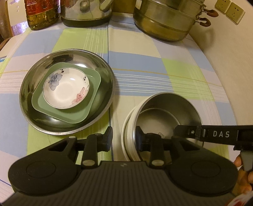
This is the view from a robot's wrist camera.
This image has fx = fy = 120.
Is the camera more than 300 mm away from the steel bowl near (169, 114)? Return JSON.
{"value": false}
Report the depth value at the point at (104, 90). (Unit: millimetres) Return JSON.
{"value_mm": 241}
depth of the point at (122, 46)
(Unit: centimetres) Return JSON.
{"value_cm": 34.6}
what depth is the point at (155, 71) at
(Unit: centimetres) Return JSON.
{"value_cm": 31.7}
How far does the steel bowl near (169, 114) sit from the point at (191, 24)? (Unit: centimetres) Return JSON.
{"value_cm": 39.2}
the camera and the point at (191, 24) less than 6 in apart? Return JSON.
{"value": false}
